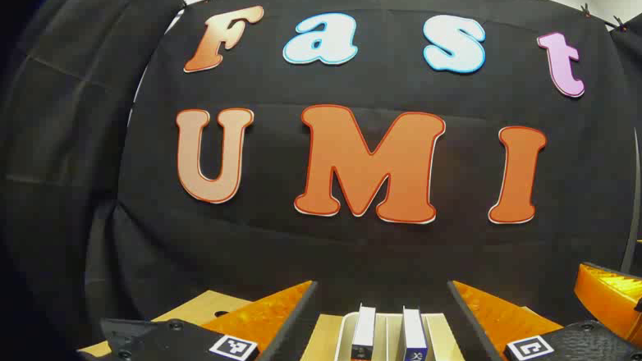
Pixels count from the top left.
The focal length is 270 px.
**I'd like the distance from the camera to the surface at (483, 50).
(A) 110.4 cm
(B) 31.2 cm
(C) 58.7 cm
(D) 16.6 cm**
C

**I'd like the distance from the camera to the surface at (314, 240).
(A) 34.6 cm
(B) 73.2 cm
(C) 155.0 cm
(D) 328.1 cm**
B

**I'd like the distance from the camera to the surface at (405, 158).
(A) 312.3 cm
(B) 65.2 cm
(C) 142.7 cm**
B

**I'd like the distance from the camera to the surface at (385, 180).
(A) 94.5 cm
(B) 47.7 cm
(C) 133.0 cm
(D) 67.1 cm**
D

